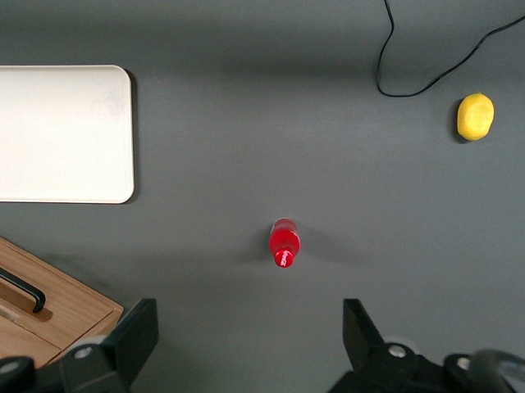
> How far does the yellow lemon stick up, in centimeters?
4.0 centimetres
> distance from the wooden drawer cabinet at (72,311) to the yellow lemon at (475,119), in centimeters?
80.6 centimetres
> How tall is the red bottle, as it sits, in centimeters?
18.4 centimetres
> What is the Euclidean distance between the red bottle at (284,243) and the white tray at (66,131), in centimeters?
49.7 centimetres
